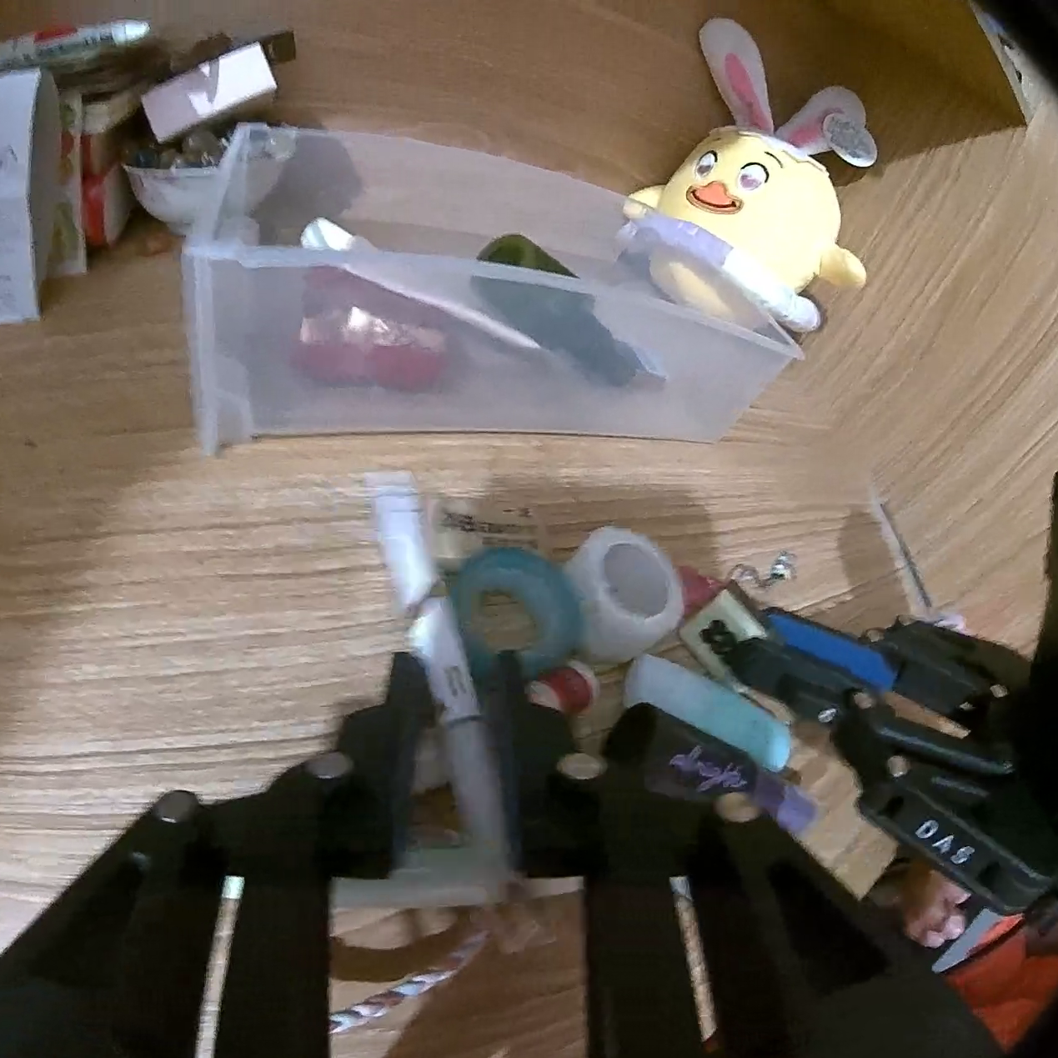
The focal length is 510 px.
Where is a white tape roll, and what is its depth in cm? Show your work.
Location: (626, 581)
Edge pixels: (611, 527), (640, 655)
Size in the image = √((640 − 611)² + (655 − 527)²) = 131 px
Actual size ≈ 4.1 cm
Depth = focal length × actual size / size in the image = 510 × 4.1 / 131 = 16.0 cm
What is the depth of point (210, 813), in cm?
6.9
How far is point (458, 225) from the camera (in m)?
0.262
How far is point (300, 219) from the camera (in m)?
0.232
